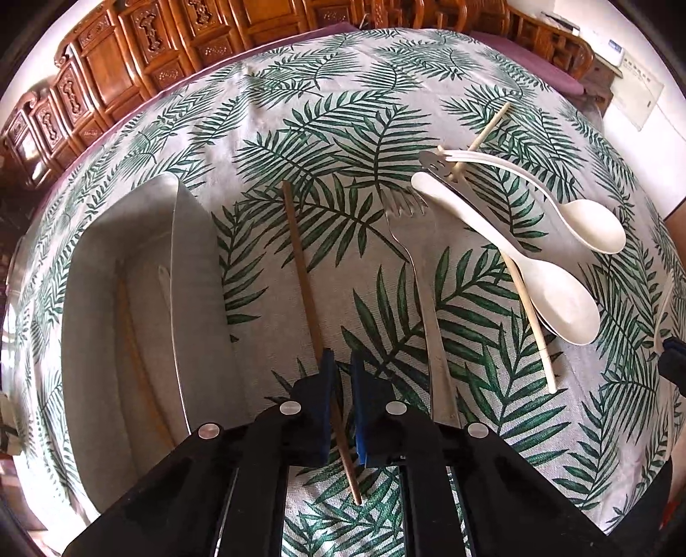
Operator: What's the 3D distance the metal fork at (422, 291) to the grey tray at (201, 265)?
Robot: 12.5 cm.
Operator: Determine whether the point at (430, 76) or the point at (326, 317) is closer to the camera.
Robot: The point at (326, 317).
Operator: Please tell me the depth of the grey tray at (201, 265) as seen from the camera.
Robot: 13.3 cm.
Operator: Compute the norm of the vector from the point at (521, 114) to the brown chopstick at (300, 265).
Robot: 29.8 cm.
Operator: quick check: the pale chopstick at (531, 312) or the point at (521, 114) closer to cam?
Robot: The pale chopstick at (531, 312).
Operator: Distance of the metal fork at (422, 291) from the lens?
Robot: 14.2 cm.
